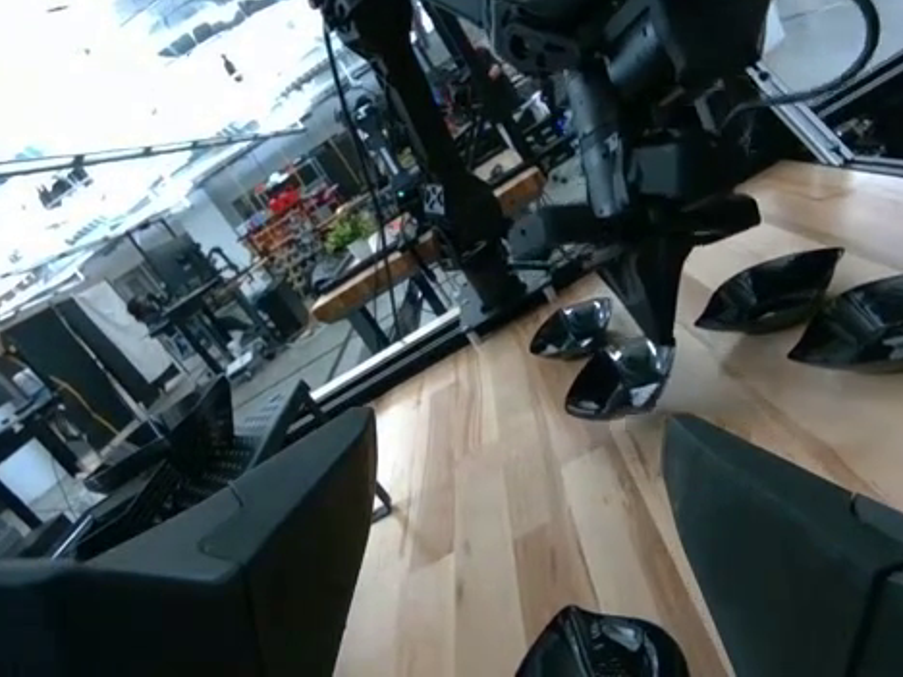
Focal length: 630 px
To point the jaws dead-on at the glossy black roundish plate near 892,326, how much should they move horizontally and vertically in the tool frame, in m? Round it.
Right 0.23 m / down 0.06 m

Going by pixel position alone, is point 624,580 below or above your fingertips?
Below

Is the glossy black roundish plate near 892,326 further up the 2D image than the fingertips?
Yes

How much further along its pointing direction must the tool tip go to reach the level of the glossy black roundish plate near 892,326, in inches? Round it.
Approx. 10 in

